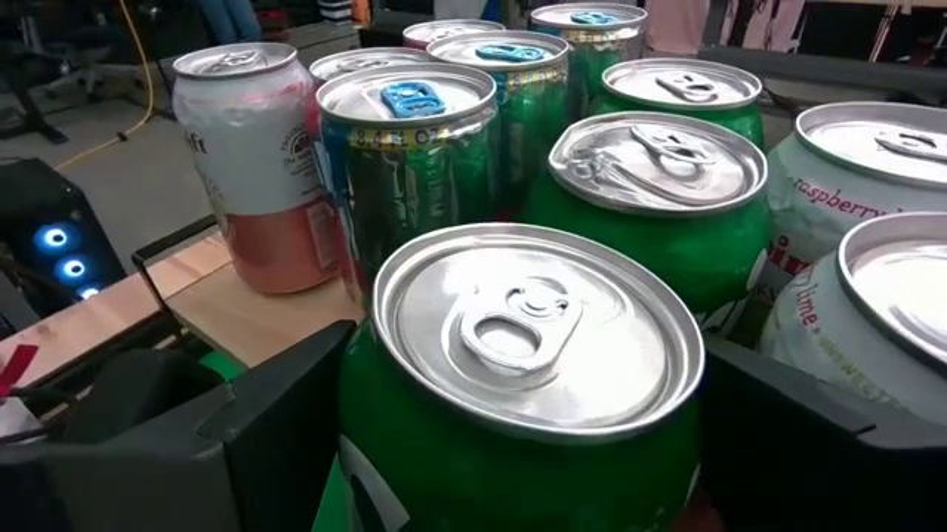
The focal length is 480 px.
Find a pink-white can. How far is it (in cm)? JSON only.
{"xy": [259, 161], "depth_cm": 21.9}
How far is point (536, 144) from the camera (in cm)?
16.8
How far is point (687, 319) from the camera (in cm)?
8.1
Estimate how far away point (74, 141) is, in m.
2.94
